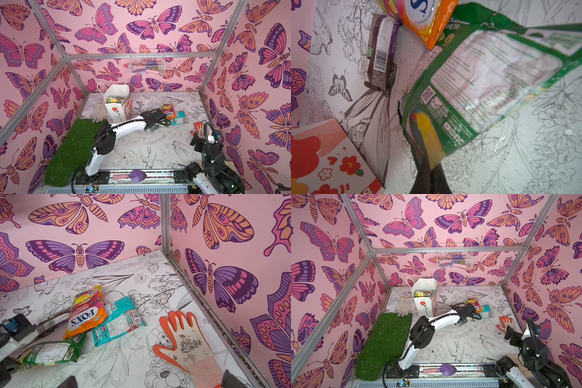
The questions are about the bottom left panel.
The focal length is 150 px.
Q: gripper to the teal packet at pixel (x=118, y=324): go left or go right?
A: left
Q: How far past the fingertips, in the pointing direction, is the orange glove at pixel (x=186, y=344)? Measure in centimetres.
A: 22.1 cm
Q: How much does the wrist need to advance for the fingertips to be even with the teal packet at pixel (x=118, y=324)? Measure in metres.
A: 0.294 m
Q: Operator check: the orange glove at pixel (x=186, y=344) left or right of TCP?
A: right
